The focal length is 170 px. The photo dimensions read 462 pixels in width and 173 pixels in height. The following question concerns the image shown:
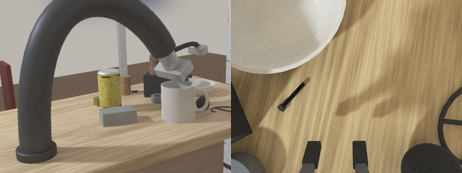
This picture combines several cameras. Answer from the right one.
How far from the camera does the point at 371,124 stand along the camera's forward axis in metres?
0.148

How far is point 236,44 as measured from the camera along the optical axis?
0.477 feet

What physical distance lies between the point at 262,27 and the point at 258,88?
0.187ft

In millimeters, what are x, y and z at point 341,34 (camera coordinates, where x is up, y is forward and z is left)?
(49, 161, 4)

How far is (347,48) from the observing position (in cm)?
15.8

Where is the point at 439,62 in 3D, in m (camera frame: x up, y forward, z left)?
(0.021, 0.152, -0.081)

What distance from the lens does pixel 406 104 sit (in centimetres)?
14.9

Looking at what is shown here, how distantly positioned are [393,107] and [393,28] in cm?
7.1

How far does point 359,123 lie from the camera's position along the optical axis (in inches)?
5.87

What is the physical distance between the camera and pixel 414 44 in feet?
0.509

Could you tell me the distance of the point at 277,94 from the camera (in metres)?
0.157

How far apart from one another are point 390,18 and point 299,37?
8.5 centimetres

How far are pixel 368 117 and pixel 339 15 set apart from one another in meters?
0.085

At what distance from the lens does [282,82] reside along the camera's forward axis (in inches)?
6.21

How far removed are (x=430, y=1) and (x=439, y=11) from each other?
13 mm

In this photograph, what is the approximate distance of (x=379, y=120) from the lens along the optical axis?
0.487 ft

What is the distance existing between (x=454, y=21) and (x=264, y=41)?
17.3 cm

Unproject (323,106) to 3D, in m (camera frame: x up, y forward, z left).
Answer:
(-0.017, 0.153, 0.020)
